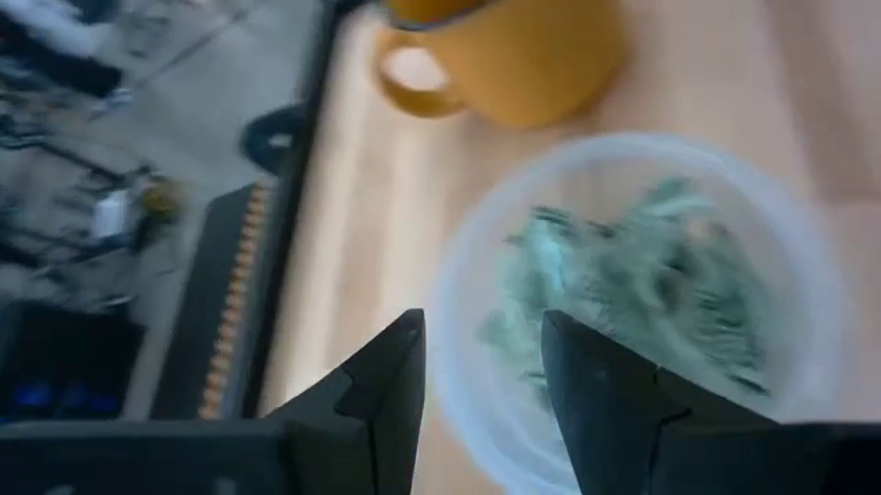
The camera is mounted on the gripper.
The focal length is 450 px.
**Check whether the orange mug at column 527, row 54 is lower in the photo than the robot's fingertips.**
No

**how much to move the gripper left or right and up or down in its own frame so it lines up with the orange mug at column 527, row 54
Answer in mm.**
right by 28, then up by 71

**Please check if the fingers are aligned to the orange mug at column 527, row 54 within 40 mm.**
No

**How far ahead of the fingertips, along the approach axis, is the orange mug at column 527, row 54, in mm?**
126

